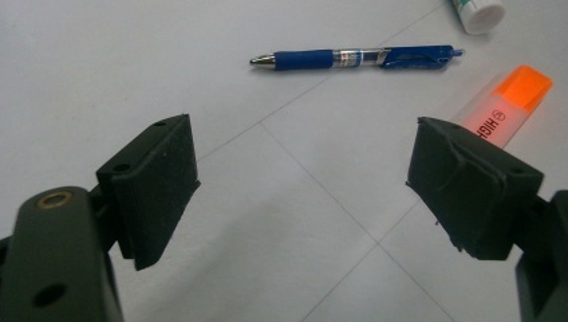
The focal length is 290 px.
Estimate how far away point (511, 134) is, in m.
0.16
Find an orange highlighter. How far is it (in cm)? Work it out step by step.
Location: (504, 109)
Endpoints: (492, 90), (525, 117)
Size in pixels = sqrt((525 - 492)^2 + (117 - 90)^2) = 43 px
Actual size: about 2.4 cm
Depth = focal length * actual size / size in pixels = 290 * 2.4 / 43 = 16.2 cm
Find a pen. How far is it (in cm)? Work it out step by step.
Location: (422, 57)
Endpoints: (252, 64), (460, 56)
Size in pixels = sqrt((460 - 252)^2 + (64 - 56)^2) = 208 px
Actual size: about 14.5 cm
Depth = focal length * actual size / size in pixels = 290 * 14.5 / 208 = 20.2 cm
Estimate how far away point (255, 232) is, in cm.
14.1
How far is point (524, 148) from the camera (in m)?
0.17
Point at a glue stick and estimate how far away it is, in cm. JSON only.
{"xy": [481, 12], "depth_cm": 20.8}
